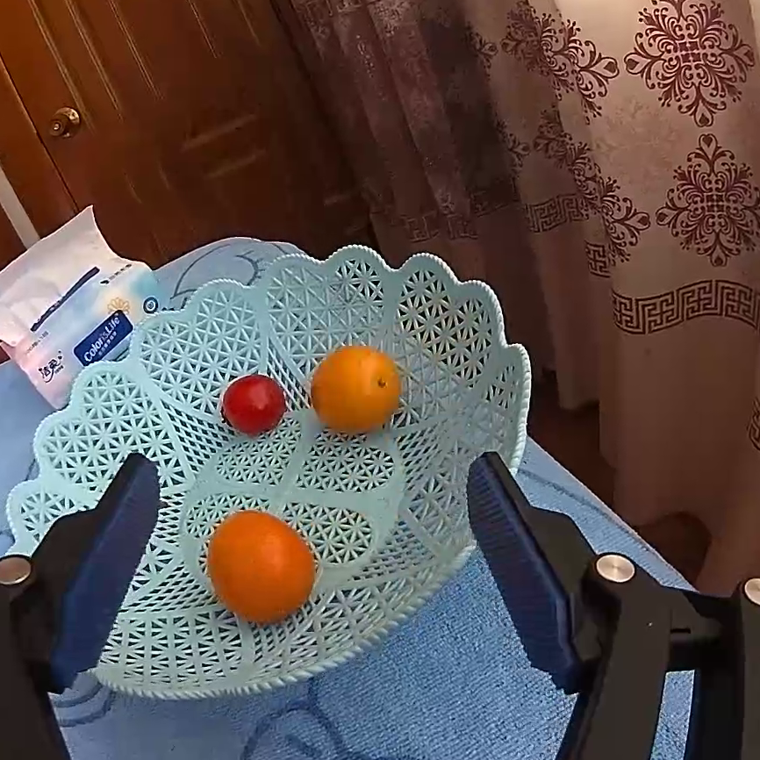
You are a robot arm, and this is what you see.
<question>If this photo were placed immediately to the left of another photo, would the red fruit at x=253, y=405 be closer to the join than to this photo's outer edge?</question>
<answer>no</answer>
<question>If a photographer sorted just the red fruit at x=253, y=405 and the orange at x=258, y=559 into near and far layers, would the orange at x=258, y=559 go in the foreground or the background?</question>
<answer>the foreground</answer>
